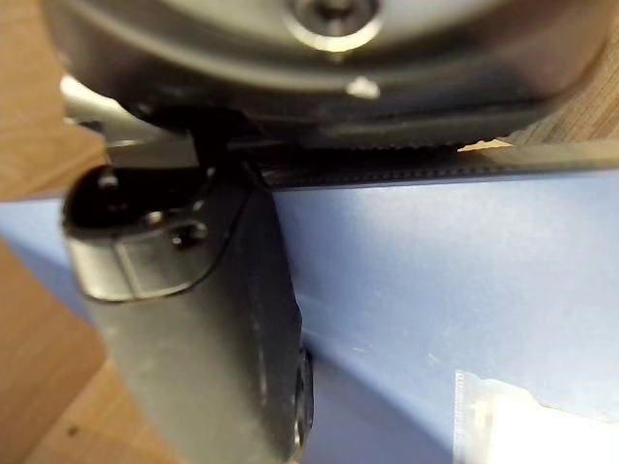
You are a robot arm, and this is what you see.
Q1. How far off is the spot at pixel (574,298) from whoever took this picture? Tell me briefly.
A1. In camera coordinates, the spot at pixel (574,298) has a depth of 0.065 m.

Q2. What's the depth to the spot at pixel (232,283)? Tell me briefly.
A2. Relative to the camera, the spot at pixel (232,283) sits at a depth of 0.067 m.

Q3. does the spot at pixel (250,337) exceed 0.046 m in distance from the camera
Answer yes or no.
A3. Yes.

